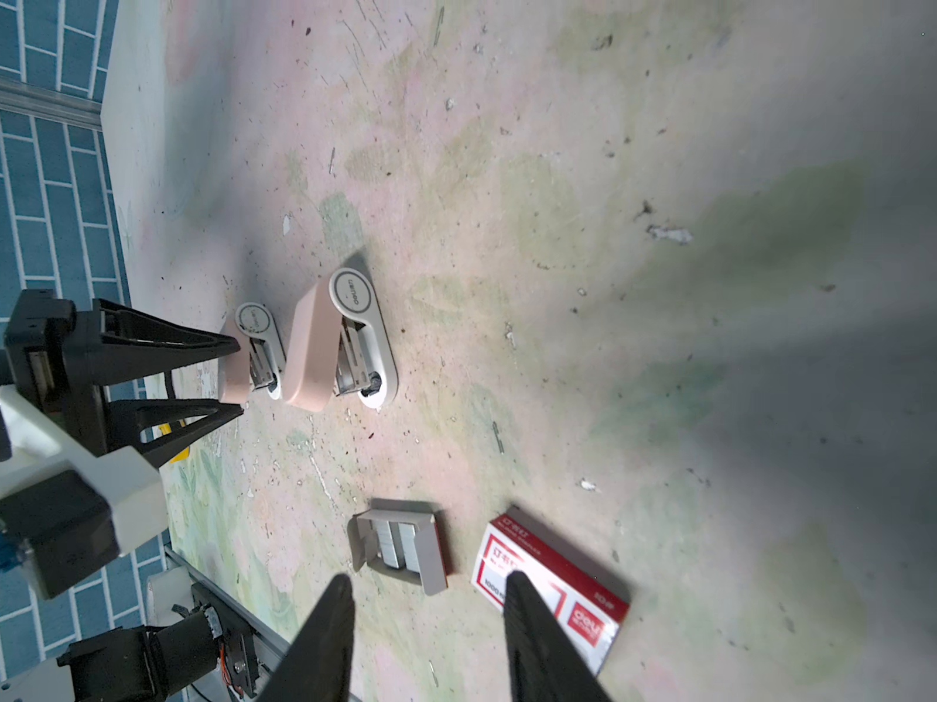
### Could you tell me whether the stapler at (341, 359) would fit into a gap 0.09 meters wide? Answer in JSON.
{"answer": true}

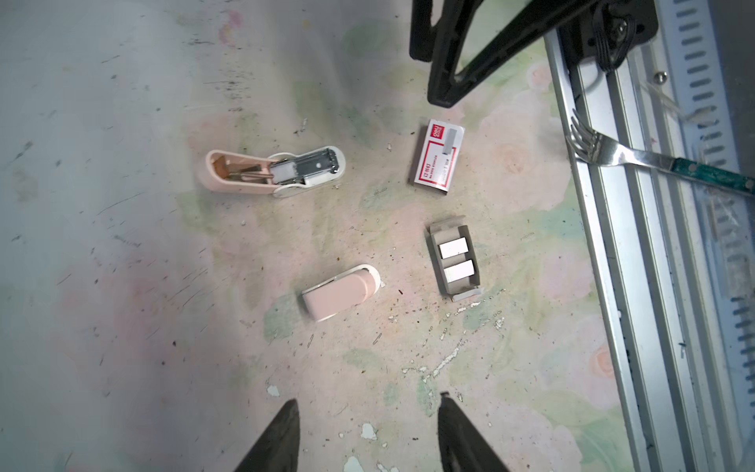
### Could you tell me whether the box at (444, 135) would fit into a gap 0.071 meters wide? Answer in JSON.
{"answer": true}

